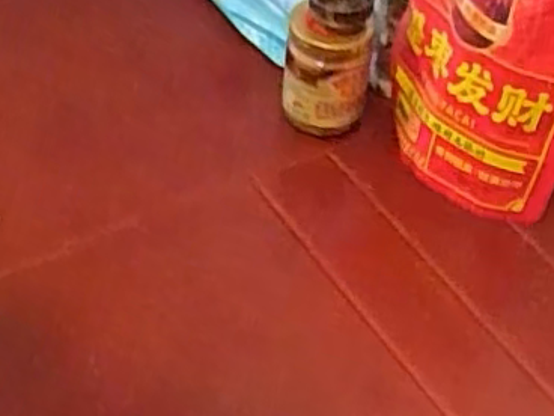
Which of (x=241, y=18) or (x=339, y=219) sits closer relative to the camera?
(x=339, y=219)

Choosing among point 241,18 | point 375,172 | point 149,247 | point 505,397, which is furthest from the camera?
point 241,18

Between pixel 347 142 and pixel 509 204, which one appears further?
pixel 347 142

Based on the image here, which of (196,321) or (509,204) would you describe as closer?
(196,321)

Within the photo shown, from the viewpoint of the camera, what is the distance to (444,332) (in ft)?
1.95

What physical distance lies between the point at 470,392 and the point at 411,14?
0.28m

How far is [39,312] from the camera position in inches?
22.97

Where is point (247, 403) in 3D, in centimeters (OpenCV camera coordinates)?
(-1.9, 12.6, 54.7)

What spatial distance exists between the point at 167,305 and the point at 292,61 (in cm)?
21.7

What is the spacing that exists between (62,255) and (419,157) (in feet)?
0.92

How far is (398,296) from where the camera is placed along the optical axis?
2.011 ft

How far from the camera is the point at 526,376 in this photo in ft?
1.88

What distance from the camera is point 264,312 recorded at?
594 millimetres

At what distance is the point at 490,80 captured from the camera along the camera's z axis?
597 millimetres

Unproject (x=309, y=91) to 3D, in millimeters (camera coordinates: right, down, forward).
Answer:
(26, -89, 686)

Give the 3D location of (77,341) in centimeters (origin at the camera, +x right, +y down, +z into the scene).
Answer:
(-13.2, 8.9, 57.3)

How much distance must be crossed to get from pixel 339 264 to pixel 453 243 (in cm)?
9.1

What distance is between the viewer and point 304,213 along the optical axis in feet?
2.16

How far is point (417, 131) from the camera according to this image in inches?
26.47

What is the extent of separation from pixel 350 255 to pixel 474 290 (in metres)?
0.10

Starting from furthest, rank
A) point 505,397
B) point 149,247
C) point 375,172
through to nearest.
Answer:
1. point 375,172
2. point 149,247
3. point 505,397

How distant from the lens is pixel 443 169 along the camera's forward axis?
2.179ft

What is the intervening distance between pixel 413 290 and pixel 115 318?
8.34 inches
